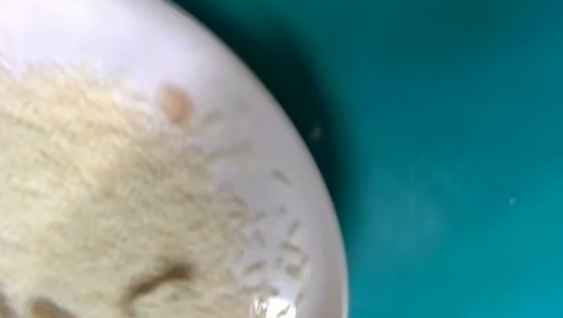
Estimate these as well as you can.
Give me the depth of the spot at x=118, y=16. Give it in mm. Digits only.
132

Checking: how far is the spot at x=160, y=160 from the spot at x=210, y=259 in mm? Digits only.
35

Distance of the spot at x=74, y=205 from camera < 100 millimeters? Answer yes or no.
No.

